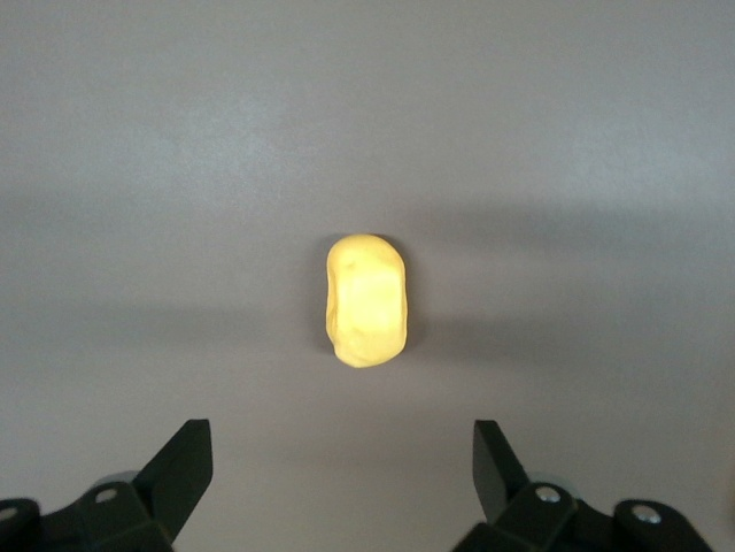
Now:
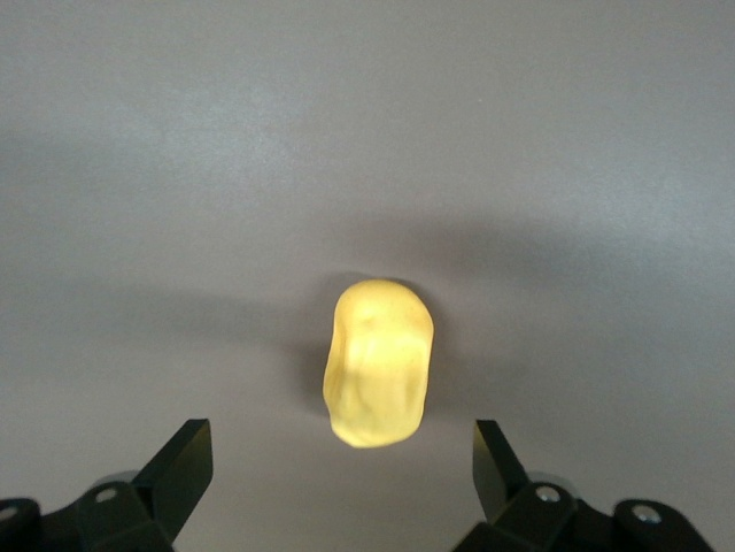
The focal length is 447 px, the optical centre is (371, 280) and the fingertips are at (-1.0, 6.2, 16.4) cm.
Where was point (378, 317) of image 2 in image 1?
[357, 261]
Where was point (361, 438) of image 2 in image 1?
[358, 358]
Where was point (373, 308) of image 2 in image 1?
[353, 255]
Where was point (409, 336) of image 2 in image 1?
[383, 272]
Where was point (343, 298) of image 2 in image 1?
[331, 251]
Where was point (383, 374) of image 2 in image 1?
[367, 304]
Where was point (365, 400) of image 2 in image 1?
[356, 326]
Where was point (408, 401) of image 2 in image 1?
[390, 323]
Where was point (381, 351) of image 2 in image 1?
[363, 286]
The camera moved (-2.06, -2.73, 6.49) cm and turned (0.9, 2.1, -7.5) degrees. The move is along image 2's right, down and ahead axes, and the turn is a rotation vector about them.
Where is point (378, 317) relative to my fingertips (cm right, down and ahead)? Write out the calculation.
Match in image 1: (357, 261)
Lens distortion: small
Corrected for the turn = (357, 261) rotated by (-0.9, -2.1, 7.5) degrees = (343, 265)
Shift in y = 265 - 317 = -52 px
Pixels from centre = 265 - 280 = -15 px
Depth = (focal length * move down - pixels from centre * move ahead) / shift = (447 * (-2.73) - (-15) * 6.49) / (-52) = (-1220.31 - (-97.35)) / (-52) = -1122.96 / (-52) = 21.6 cm
Right of the camera = (x - centre x) * depth / focal length = (378 - 371) * 21.6 / 447 = 0.3 cm
Down from the camera = (y - centre y) * depth / focal length = (317 - 280) * 21.6 / 447 = 1.8 cm
Offset = (right, down, depth) - fingertips = (0.3, 1.8, 21.6) - (-1.0, 6.2, 16.4) = (1.3, -4.4, 5.2) cm
Between the fingers? no
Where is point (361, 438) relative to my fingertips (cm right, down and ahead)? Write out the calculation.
Match in image 1: (358, 358)
Lens distortion: small
Corrected for the turn = (358, 358) rotated by (-0.9, -2.1, 7.5) degrees = (331, 362)
Shift in y = 362 - 438 = -76 px
Pixels from centre = 362 - 280 = 82 px
Depth = (focal length * move down - pixels from centre * move ahead) / shift = (447 * (-2.73) - 82 * 6.49) / (-76) = (-1220.31 - 532.18) / (-76) = -1752.49 / (-76) = 23.1 cm
Right of the camera = (x - centre x) * depth / focal length = (361 - 371) * 23.1 / 447 = -0.5 cm
Down from the camera = (y - centre y) * depth / focal length = (438 - 280) * 23.1 / 447 = 8.2 cm
Offset = (right, down, depth) - fingertips = (-0.5, 8.2, 23.1) - (-1.0, 6.2, 16.4) = (0.5, 2.0, 6.7) cm
Between the fingers? no
